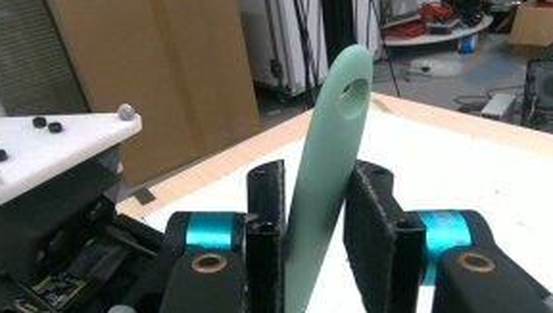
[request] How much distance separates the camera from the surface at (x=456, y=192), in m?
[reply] The surface at (x=456, y=192) sits about 0.444 metres away.
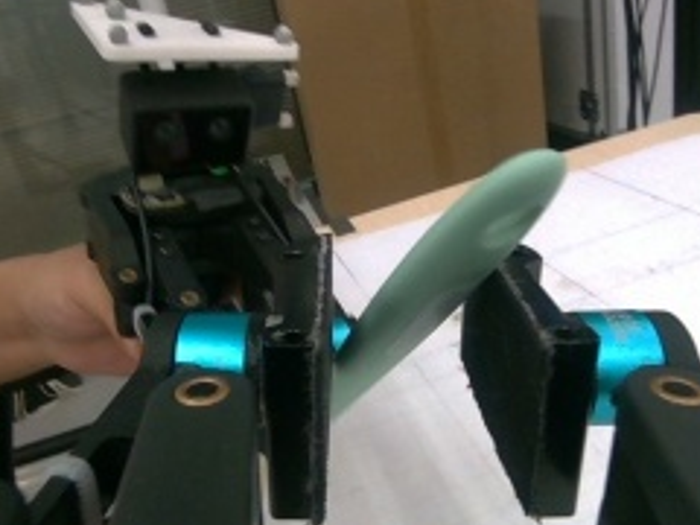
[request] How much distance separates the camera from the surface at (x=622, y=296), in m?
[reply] The surface at (x=622, y=296) sits about 0.400 metres away.
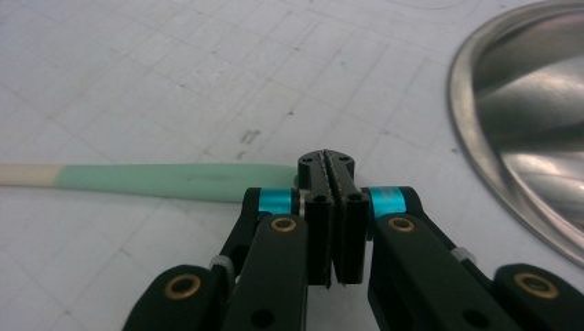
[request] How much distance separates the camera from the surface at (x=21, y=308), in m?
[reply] The surface at (x=21, y=308) sits about 0.101 metres away.
